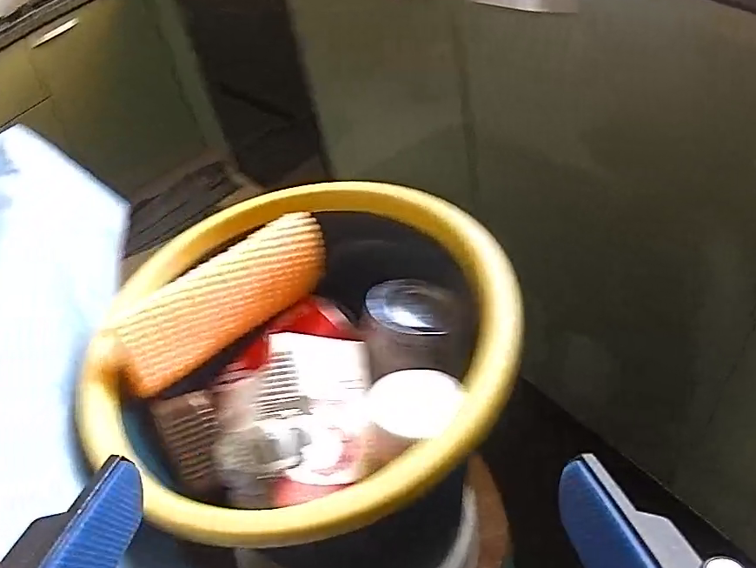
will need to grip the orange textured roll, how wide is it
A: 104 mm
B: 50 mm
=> B
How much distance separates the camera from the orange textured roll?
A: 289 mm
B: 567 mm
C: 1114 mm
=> A
